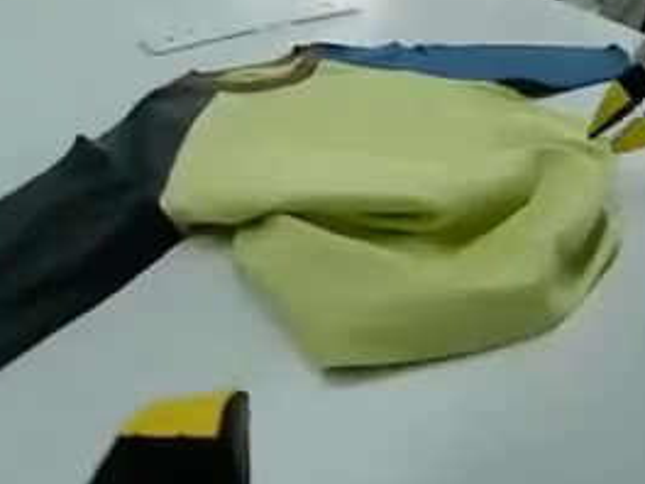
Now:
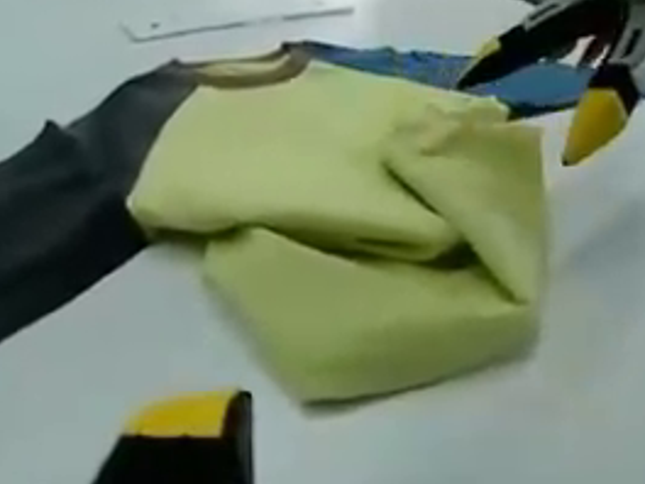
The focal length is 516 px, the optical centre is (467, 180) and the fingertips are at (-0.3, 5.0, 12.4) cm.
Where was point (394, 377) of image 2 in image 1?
[421, 348]
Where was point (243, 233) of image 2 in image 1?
[268, 221]
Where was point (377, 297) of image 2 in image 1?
[400, 272]
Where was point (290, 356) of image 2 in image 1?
[318, 333]
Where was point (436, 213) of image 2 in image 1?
[451, 192]
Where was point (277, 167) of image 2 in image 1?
[297, 161]
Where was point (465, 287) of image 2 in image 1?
[487, 259]
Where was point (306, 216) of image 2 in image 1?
[328, 200]
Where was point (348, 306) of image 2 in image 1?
[371, 283]
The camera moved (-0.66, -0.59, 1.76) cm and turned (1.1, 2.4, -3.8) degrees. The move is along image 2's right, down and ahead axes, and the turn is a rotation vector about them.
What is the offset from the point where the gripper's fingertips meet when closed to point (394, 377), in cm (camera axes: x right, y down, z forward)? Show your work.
Same point in image 1: (421, 348)
Lens distortion: too large to triangulate
Depth ~ 20.5 cm
Right of the camera ~ -3.1 cm
Down from the camera ~ 8.3 cm
From the fingertips = (right, down, depth) - fingertips = (-3.1, 8.3, 20.5) - (-0.3, 5.0, 12.4) = (-2.8, 3.3, 8.1) cm
Between the fingers? no
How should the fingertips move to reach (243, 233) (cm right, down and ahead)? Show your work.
Same point in image 1: (268, 221)
Lens distortion: too large to triangulate
Depth ~ 23.2 cm
Right of the camera ~ -10.8 cm
Down from the camera ~ 2.6 cm
From the fingertips = (right, down, depth) - fingertips = (-10.8, 2.6, 23.2) - (-0.3, 5.0, 12.4) = (-10.5, -2.4, 10.8) cm
Between the fingers? no
